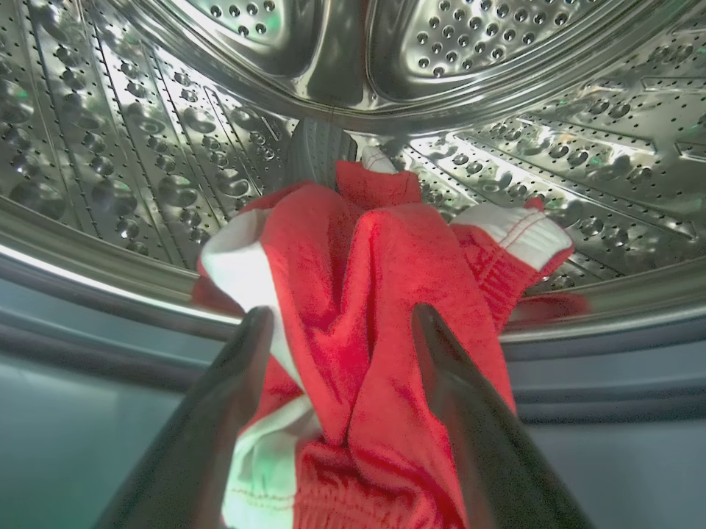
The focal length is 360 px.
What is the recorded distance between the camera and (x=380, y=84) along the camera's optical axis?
332 mm

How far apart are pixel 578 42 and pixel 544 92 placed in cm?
4.0

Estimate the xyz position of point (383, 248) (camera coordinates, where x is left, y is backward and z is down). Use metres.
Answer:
(-0.010, -0.116, -0.005)

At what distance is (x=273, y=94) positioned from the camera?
1.066 ft

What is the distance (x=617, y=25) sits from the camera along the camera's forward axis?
263 millimetres

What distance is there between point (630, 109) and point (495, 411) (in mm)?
281

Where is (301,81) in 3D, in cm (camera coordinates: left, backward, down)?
(4.7, -32.9, -16.6)

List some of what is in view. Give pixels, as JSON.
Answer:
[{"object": "drum lip", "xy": [18, 243]}]

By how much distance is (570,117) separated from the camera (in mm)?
280

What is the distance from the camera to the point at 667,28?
24.7 centimetres

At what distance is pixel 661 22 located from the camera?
0.248 metres

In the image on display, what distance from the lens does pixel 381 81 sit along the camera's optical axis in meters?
0.330

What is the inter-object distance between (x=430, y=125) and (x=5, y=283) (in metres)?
0.322

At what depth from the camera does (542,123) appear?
292mm
